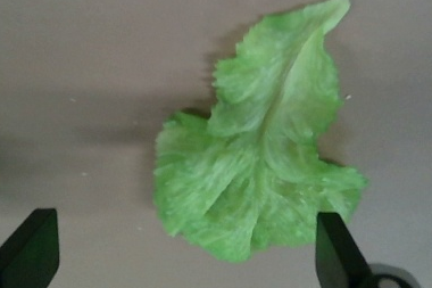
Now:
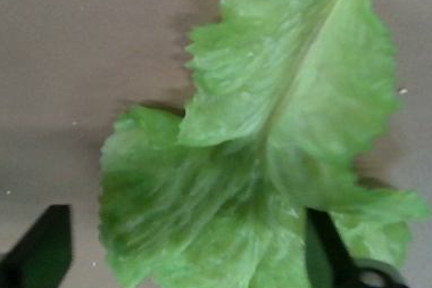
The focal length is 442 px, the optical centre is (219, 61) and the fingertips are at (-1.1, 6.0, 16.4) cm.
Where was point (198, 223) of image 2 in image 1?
[217, 190]
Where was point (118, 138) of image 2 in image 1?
[166, 133]
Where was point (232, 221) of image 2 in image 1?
[240, 190]
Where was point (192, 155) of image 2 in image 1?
[214, 143]
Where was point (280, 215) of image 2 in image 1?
[272, 184]
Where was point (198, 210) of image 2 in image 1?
[217, 181]
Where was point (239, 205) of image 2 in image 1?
[244, 179]
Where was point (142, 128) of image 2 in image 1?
[182, 125]
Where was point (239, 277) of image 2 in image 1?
[246, 227]
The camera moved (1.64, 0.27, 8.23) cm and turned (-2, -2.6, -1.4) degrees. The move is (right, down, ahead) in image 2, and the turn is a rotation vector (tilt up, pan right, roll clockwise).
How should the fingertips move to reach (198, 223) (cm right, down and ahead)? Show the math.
Match in image 1: (217, 190)
Lens distortion: small
Corrected for the turn = (217, 190) rotated by (2, 2.6, 1.4) degrees = (234, 174)
Disparity in y = 174 - 223 = -49 px
Pixels from centre = 174 - 61 = 113 px
Depth = (focal length · move down - pixels from centre · move ahead) / disparity = (442 · 0.27 - 113 · 8.23) / (-49) = (119.34 - 929.99) / (-49) = -810.65 / (-49) = 16.5 cm
Right of the camera = (x - centre x) · depth / focal length = (198 - 219) · 16.5 / 442 = -0.8 cm
Down from the camera = (y - centre y) · depth / focal length = (223 - 61) · 16.5 / 442 = 6.0 cm
From the fingertips = (right, down, depth) - fingertips = (-0.8, 6.0, 16.5) - (-1.1, 6.0, 16.4) = (0.3, 0.0, 0.1) cm
Is that point where the fingertips would close? yes
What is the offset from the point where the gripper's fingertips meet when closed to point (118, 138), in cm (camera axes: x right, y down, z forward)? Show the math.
Match in image 1: (166, 133)
Lens distortion: small
Corrected for the turn = (166, 133) rotated by (2, 2.6, 1.4) degrees = (185, 116)
Disparity in x = 185 - 118 = 67 px
Pixels from centre = 185 - 219 = -34 px
Depth = (focal length · move right - pixels from centre · move ahead) / disparity = (442 · 1.64 - (-34) · 8.23) / 67 = (724.88 - (-279.82)) / 67 = 1004.7 / 67 = 15.0 cm
Right of the camera = (x - centre x) · depth / focal length = (118 - 219) · 15.0 / 442 = -3.4 cm
Down from the camera = (y - centre y) · depth / focal length = (138 - 61) · 15.0 / 442 = 2.6 cm
From the fingertips = (right, down, depth) - fingertips = (-3.4, 2.6, 15.0) - (-1.1, 6.0, 16.4) = (-2.3, -3.4, -1.4) cm
Is that point where the fingertips would close? no
